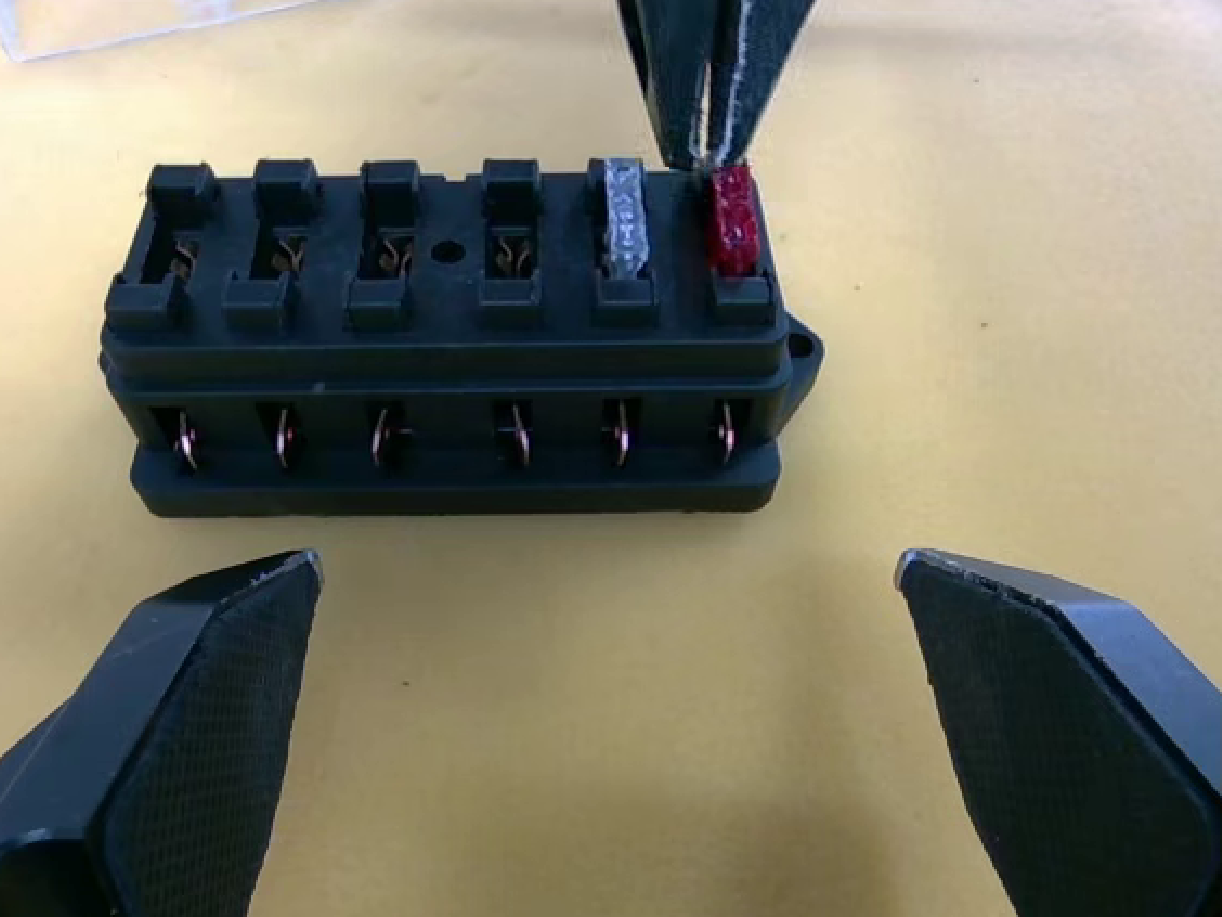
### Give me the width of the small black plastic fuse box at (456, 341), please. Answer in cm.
5.1

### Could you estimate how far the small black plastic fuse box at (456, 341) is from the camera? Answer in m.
0.114

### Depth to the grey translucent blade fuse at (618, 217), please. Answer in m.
0.119

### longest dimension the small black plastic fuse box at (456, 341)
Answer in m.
0.103

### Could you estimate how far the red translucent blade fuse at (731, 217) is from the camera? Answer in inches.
4.6

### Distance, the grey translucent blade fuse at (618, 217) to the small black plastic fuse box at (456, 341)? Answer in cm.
2.9

